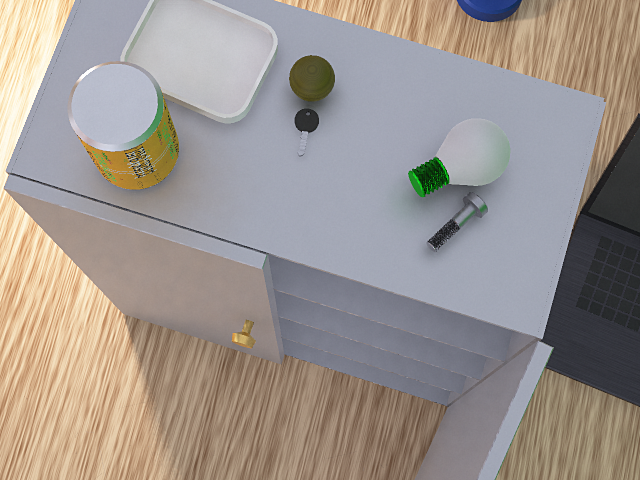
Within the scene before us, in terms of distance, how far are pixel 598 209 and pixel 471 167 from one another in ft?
2.307

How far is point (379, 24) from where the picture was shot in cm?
163.5

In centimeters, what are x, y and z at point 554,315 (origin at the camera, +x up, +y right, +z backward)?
(-10.6, 32.9, -151.7)

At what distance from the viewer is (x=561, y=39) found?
1.632m

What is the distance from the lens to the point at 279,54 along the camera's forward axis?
0.958 meters

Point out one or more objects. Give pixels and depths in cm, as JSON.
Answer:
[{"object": "key", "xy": [305, 126], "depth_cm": 93.8}, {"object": "bulb", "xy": [465, 158], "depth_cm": 88.4}]

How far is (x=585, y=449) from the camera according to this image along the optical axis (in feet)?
4.869

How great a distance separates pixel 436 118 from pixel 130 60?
0.898 ft

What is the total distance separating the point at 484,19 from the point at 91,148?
3.077 feet

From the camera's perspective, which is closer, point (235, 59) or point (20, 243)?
point (235, 59)

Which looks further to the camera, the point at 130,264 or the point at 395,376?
the point at 395,376

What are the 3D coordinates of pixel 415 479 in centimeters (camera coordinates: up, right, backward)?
(-32.2, 12.9, -145.5)

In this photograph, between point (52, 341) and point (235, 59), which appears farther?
point (52, 341)

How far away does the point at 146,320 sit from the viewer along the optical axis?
150.8 centimetres

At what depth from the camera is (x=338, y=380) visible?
1.504 meters

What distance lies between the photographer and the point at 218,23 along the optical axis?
96.2 centimetres

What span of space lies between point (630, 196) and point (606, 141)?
13.2 cm

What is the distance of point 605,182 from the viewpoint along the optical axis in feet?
4.889
